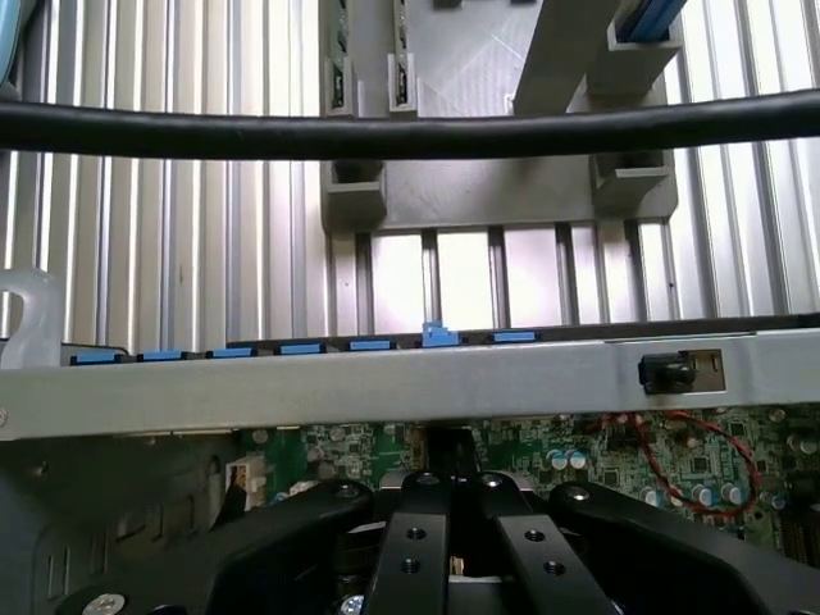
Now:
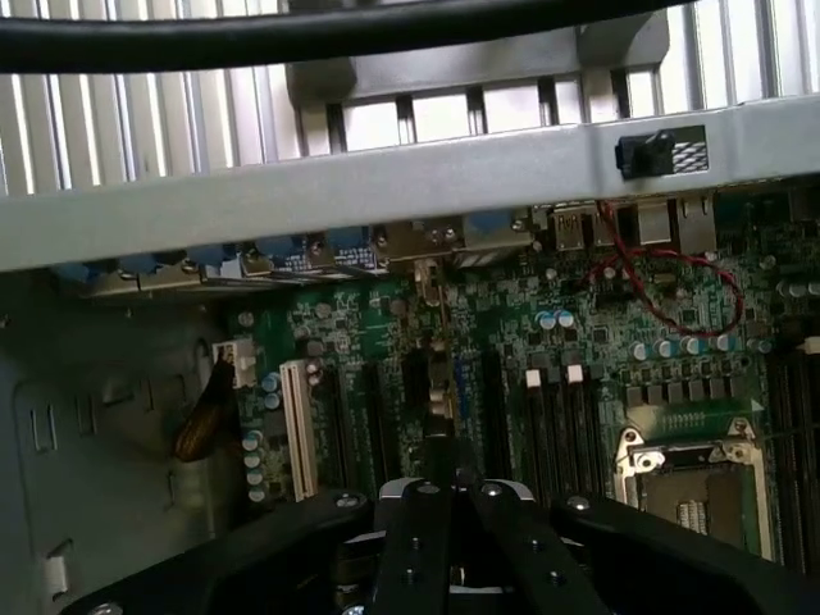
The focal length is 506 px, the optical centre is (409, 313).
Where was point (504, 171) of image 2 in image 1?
[534, 380]
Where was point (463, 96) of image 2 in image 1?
[484, 234]
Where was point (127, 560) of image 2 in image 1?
out of view
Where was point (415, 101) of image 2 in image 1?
[440, 235]
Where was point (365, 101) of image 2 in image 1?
[393, 232]
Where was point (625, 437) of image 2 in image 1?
hidden
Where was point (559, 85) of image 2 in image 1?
[575, 230]
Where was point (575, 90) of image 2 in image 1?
[590, 236]
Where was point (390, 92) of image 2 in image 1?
[417, 227]
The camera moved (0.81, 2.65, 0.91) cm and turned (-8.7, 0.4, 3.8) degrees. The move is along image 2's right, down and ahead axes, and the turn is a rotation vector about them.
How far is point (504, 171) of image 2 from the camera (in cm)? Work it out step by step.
In image 1: (534, 380)
Lens distortion: small
Corrected for the turn = (534, 380) rotated by (8.7, -0.4, -3.8) degrees = (531, 295)
Disparity in y = 295 - 171 = 124 px
Pixels from centre = 295 - 313 = -18 px
Depth = (focal length · move down - pixels from centre · move ahead) / disparity = (506 · 2.65 - (-18) · 0.91) / 124 = (1340.9 - (-16.38)) / 124 = 1357.28 / 124 = 10.9 cm
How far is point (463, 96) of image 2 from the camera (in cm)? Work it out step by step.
In image 1: (484, 234)
Lens distortion: small
Corrected for the turn = (484, 234) rotated by (8.7, -0.4, -3.8) degrees = (475, 148)
Disparity in y = 148 - 96 = 52 px
Pixels from centre = 148 - 313 = -165 px
Depth = (focal length · move down - pixels from centre · move ahead) / disparity = (506 · 2.65 - (-165) · 0.91) / 52 = (1340.9 - (-150.15)) / 52 = 1491.05 / 52 = 28.7 cm
